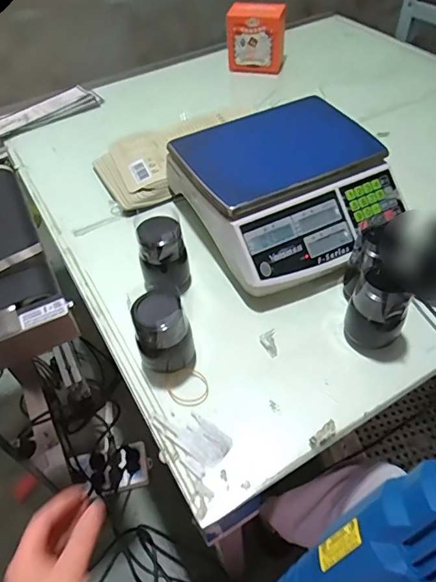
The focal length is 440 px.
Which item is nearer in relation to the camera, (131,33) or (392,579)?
(392,579)

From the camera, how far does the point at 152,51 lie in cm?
165.8

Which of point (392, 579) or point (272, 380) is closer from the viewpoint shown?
point (392, 579)

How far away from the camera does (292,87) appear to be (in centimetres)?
152.7

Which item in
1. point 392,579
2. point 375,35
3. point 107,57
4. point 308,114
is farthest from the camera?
point 107,57

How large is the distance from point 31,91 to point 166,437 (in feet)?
5.190

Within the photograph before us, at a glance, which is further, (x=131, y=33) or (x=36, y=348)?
(x=131, y=33)

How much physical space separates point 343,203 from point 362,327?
185 millimetres

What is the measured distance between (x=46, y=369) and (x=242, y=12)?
38.67 inches

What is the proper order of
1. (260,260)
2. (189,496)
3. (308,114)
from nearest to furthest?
(189,496) < (260,260) < (308,114)

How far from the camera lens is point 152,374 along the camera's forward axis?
55.4 centimetres

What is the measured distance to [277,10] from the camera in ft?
3.398

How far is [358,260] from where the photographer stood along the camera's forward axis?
0.561 metres

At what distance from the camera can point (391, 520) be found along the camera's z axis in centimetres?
27.1

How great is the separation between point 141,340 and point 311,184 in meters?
0.315

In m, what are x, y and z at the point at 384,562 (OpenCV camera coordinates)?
(0.101, 0.164, 0.271)

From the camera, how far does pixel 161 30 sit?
5.324 feet

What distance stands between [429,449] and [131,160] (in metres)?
0.940

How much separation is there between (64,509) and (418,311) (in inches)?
18.90

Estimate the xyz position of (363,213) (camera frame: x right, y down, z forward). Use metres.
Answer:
(0.207, -0.110, 0.631)

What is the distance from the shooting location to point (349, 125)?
687 mm

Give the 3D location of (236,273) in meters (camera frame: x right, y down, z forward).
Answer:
(0.026, -0.024, 0.609)

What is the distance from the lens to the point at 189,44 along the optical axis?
66.63 inches
